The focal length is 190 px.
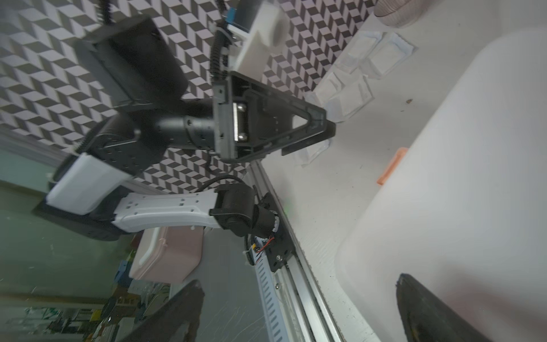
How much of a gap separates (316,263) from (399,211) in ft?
0.777

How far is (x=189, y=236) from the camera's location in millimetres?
618

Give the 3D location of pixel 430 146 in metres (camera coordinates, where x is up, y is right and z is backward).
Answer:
(0.020, 0.097, -0.128)

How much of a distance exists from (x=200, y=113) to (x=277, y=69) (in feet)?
1.420

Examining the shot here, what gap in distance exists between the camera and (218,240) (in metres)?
0.572

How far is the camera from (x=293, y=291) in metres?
0.337

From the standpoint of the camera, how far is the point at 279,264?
1.225ft

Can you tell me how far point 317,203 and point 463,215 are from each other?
0.282m

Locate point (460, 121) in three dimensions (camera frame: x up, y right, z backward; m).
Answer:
(0.033, 0.111, -0.121)

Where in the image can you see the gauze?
(352, 97)

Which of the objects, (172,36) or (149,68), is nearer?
(149,68)

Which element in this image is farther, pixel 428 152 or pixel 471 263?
pixel 428 152

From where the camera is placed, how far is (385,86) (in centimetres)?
39.1

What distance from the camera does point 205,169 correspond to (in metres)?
0.647

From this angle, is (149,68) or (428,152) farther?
(149,68)

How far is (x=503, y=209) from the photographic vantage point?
95 mm

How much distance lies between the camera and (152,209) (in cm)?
32.6

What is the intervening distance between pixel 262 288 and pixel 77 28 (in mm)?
600
